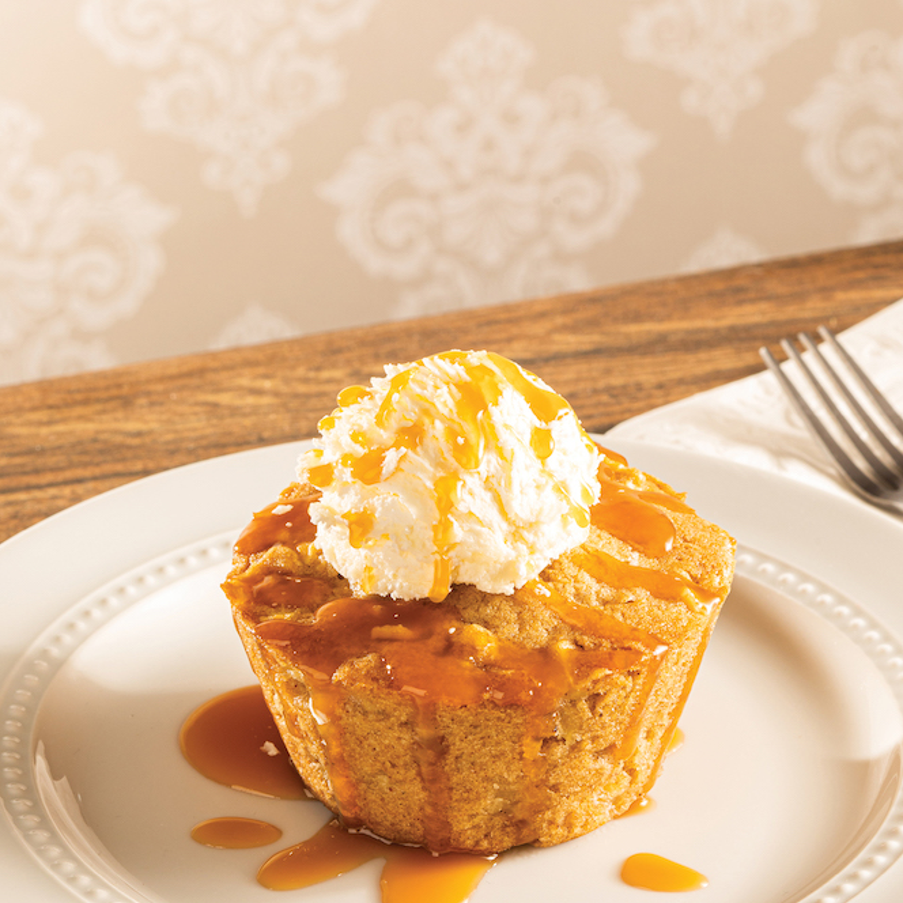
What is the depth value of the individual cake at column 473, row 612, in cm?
~36.6 cm
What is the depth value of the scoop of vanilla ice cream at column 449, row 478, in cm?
~36.0 cm
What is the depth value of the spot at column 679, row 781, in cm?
~38.7 cm
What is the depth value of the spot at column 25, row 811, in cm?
~35.3 cm
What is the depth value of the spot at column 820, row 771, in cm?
~38.5 cm
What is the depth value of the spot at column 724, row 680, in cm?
~41.3 cm
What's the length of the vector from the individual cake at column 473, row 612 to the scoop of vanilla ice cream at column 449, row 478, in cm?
~2.5 cm
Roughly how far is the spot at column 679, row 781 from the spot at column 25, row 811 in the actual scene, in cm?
~12.5 cm
